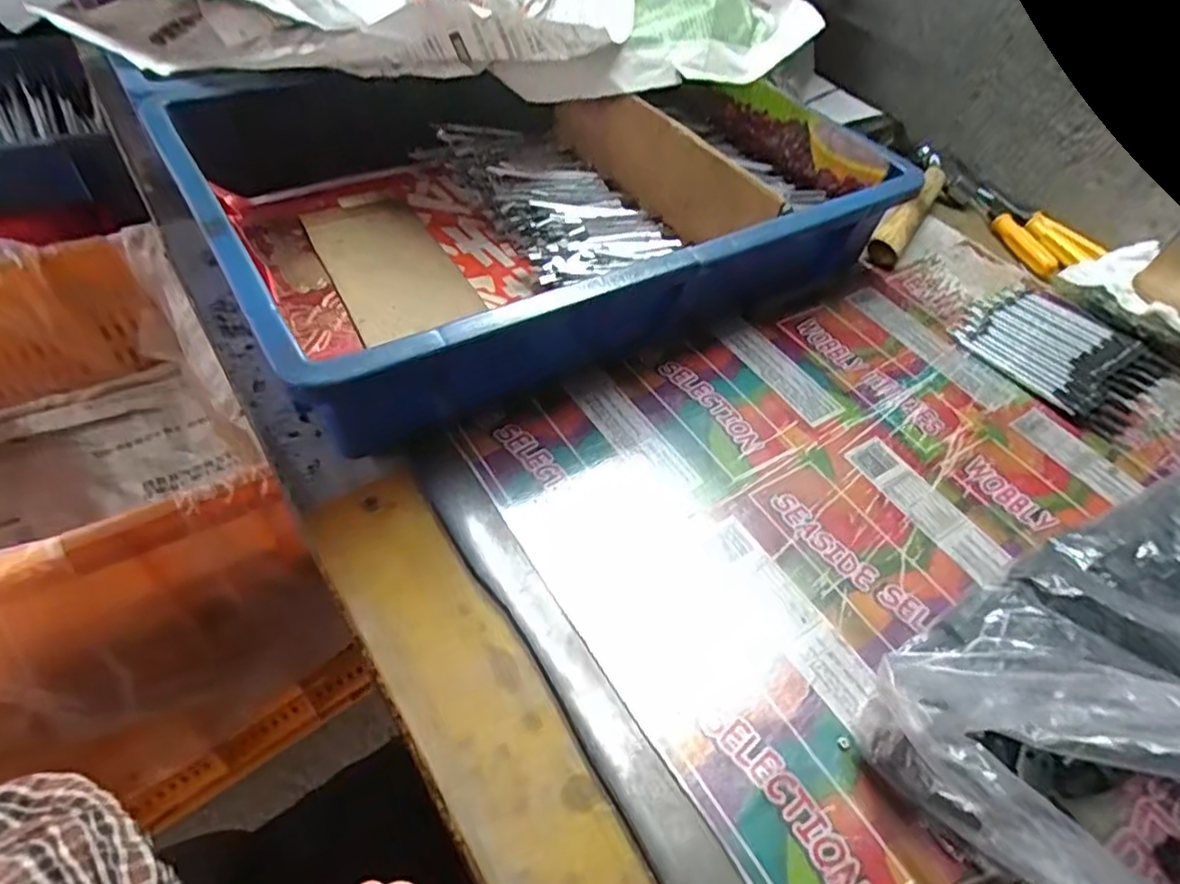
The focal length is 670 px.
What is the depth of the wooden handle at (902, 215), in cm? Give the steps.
Opposite edges: (937, 166), (874, 265)
Actual span ≈ 9.5 cm
Apparent span = √((937 − 874)² + (265 − 166)²) = 117 px
Depth = focal length × actual span ÷ apparent span = 670 × 9.5 ÷ 117 = 54.4 cm
